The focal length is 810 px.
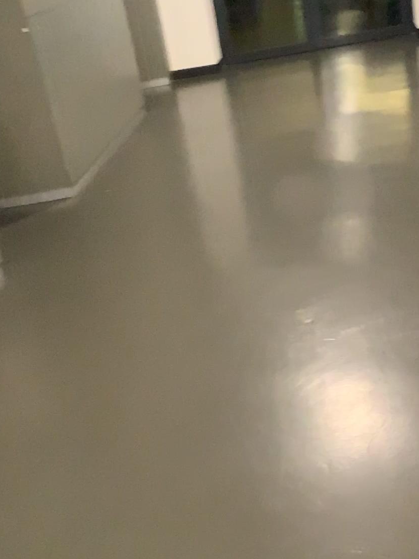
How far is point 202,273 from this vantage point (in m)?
3.49

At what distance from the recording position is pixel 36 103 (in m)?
4.70

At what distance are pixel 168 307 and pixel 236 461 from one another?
1.07m

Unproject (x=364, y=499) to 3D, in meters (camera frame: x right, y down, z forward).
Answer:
(0.39, 0.55, 2.06)

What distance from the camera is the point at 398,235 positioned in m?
3.46

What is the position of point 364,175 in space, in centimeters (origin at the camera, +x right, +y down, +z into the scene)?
(82, -55, 423)

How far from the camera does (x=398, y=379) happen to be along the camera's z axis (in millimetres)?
2503

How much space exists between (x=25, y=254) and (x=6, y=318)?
756 mm

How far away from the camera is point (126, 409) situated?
2643 mm

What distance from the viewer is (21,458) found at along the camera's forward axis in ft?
8.25

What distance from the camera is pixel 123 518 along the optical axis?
2169 millimetres

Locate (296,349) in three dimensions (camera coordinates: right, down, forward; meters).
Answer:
(0.30, 0.24, 2.78)

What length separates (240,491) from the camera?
7.13ft

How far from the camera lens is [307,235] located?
364 centimetres
